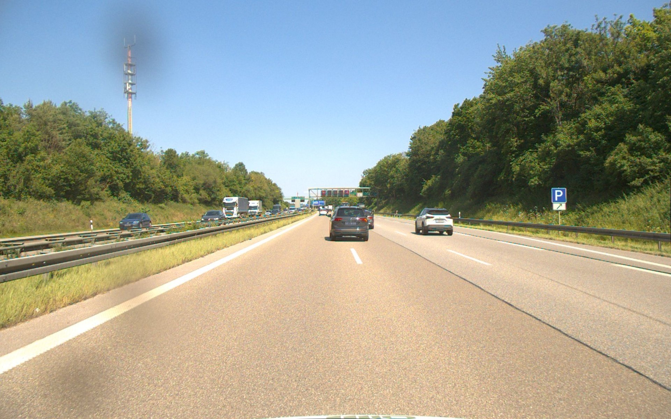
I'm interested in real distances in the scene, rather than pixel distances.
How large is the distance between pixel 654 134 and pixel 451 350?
3404 centimetres

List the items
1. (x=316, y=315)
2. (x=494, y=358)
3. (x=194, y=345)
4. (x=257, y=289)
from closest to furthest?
(x=494, y=358), (x=194, y=345), (x=316, y=315), (x=257, y=289)

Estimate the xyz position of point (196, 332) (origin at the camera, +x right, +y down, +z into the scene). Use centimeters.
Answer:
(-178, 148, 695)

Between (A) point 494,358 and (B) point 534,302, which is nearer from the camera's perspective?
(A) point 494,358

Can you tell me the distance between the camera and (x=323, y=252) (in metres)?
19.4

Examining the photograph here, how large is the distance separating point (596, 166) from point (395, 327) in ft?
125

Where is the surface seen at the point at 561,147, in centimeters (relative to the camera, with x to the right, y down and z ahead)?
(1723, -438, 4413)

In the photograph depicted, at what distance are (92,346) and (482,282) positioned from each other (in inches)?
320

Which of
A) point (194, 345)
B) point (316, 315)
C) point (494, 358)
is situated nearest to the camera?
point (494, 358)

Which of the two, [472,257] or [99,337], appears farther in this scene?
[472,257]

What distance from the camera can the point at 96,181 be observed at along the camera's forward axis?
75.8 meters

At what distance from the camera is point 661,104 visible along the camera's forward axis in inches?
1435

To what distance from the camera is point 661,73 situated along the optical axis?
36752mm

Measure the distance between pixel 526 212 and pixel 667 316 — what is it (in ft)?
142

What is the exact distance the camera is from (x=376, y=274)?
1326cm

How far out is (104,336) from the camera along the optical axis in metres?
6.62

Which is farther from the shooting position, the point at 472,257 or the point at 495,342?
the point at 472,257

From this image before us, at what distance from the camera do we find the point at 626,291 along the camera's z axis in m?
10.9

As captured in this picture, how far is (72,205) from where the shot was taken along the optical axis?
218 feet

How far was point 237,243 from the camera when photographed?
23.5 meters

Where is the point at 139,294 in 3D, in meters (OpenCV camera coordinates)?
(-3.51, 1.46, 9.83)

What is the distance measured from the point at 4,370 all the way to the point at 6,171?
58845 mm

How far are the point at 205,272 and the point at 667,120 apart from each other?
106 ft
